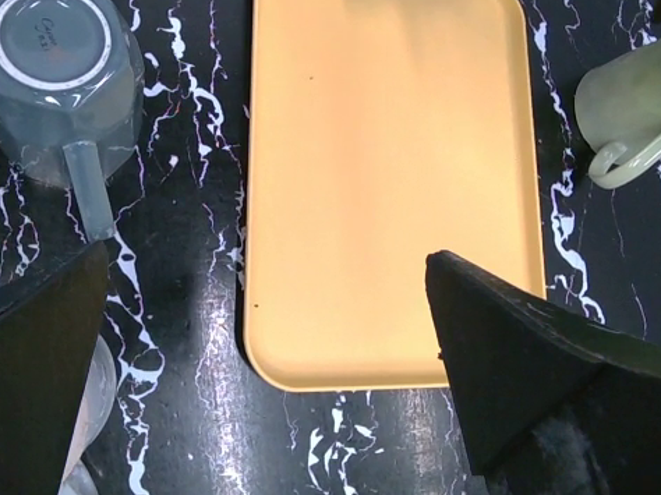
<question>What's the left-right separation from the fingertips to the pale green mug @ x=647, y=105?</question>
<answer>26.7 cm to the right.</answer>
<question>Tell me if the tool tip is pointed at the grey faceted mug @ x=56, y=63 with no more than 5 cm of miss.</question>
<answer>No.</answer>
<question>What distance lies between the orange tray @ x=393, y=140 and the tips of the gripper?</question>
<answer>25.9 cm.</answer>
